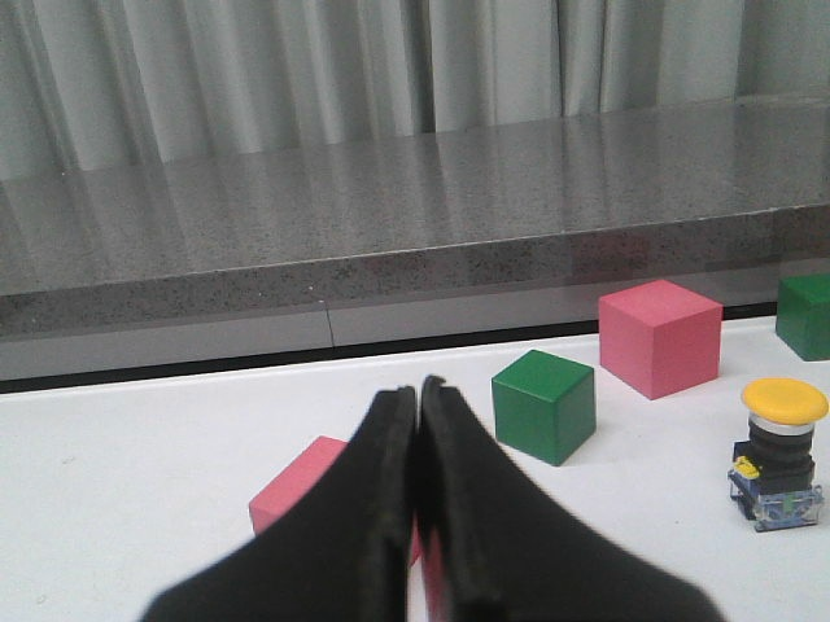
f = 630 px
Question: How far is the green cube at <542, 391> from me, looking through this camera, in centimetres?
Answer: Around 40.0 centimetres

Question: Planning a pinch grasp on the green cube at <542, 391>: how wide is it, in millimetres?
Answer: Around 74 millimetres

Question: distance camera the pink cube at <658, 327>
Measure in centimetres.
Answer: Around 44.2 centimetres

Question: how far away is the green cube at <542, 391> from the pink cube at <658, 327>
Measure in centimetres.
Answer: Around 10.5 centimetres

